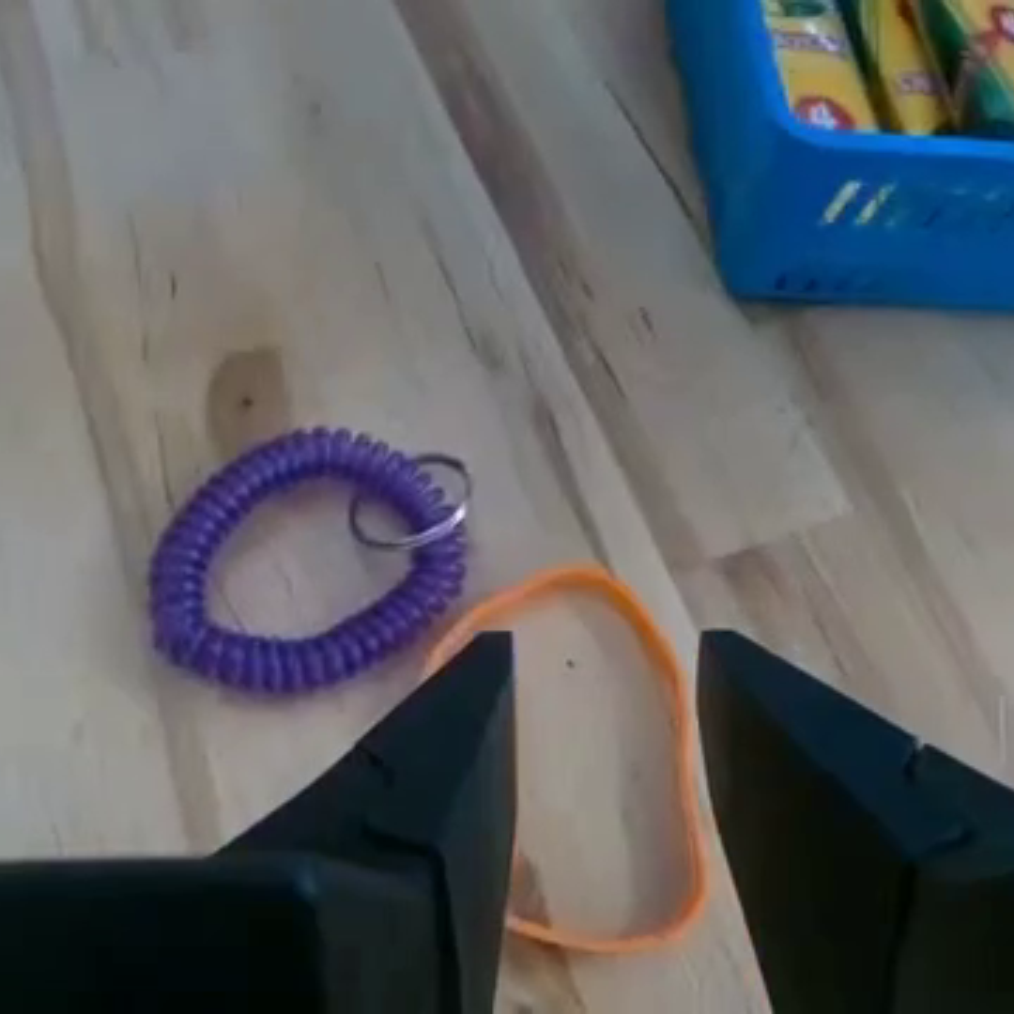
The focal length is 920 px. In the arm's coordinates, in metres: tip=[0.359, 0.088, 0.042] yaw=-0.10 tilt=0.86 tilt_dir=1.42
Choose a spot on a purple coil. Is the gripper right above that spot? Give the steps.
Purple coil: pixel (302, 564)
Going straight down, the gripper lands at: (576, 764)
Error right in the image ≈ -0.050 m
Error up in the image ≈ 0.034 m
Image right, in the arm's axes = (cos(yaw), sin(yaw)) = (cos(-0.10), sin(-0.10)) = (0.995, -0.100)
Image up, in the arm's axes = (-sin(yaw), cos(yaw)) = (0.100, 0.995)
Move = error right × image right + error up × image up = -0.050 × (0.995, -0.100) + 0.034 × (0.100, 0.995) = (-0.046, 0.039) m
Goal = tip + move = (0.359, 0.088) + (-0.046, 0.039) = (0.313, 0.127) m
Distance to move = √((-0.046)² + 0.039²) = 0.060 m
Lined up (within 0.02 m)? 0.060 ≥ 0.02, so no
